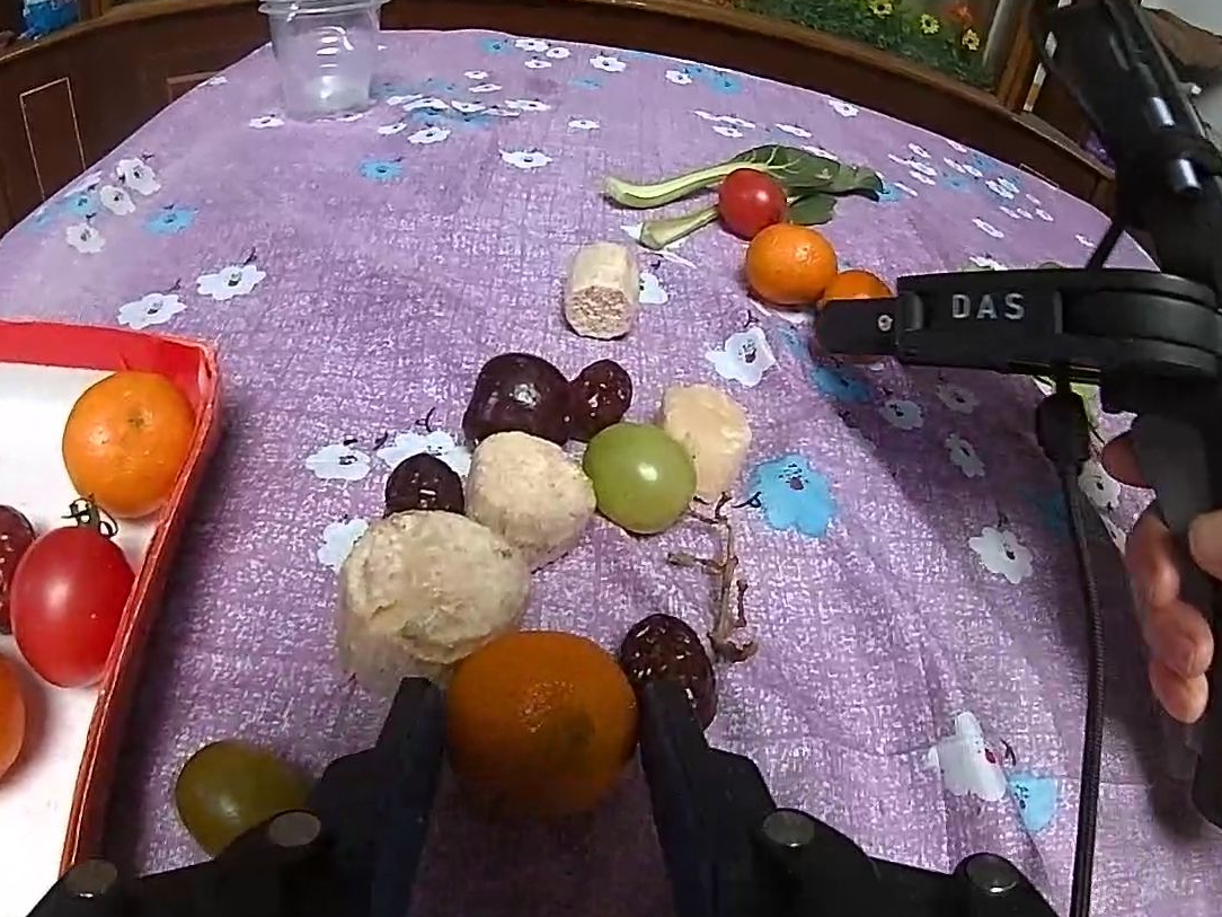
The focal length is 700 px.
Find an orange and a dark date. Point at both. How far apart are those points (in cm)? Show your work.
Orange: at (543, 719), depth ≈ 10.8 cm
Dark date: at (669, 658), depth ≈ 13.9 cm
Gap across the image ≈ 2.6 cm
Depth gap = 13.9 - 10.8 = 3.1 cm
Straight-line distance = √(gap across the image² + depth gap²) = √(2.6² + 3.1²) = 4.0 cm
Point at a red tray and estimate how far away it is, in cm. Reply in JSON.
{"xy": [151, 570], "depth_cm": 12.1}
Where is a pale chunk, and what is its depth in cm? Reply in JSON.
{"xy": [425, 589], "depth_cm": 12.9}
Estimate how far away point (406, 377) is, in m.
0.203
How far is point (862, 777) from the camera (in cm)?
13.5
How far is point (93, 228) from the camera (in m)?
0.244
